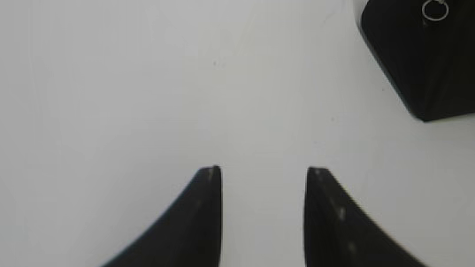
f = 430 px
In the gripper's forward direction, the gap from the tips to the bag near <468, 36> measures 0.244 meters.
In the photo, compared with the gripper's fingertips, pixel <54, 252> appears lower.
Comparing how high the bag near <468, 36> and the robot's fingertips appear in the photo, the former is higher.
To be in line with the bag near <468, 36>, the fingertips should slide 0.167 meters right.
